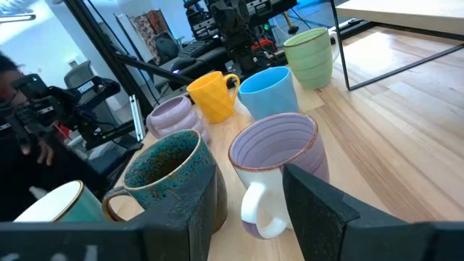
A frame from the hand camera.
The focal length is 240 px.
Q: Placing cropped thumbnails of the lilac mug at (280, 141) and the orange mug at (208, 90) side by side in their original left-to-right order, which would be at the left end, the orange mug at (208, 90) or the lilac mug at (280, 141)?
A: The orange mug
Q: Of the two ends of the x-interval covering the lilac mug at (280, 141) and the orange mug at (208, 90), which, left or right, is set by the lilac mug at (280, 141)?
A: Right
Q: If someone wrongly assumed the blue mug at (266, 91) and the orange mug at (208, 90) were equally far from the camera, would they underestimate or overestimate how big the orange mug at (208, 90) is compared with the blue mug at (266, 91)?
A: Underestimate
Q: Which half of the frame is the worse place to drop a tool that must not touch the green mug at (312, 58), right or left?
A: Right
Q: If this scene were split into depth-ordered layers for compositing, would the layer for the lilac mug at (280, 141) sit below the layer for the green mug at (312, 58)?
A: No
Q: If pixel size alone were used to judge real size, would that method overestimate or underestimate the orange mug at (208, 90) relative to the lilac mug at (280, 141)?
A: Underestimate
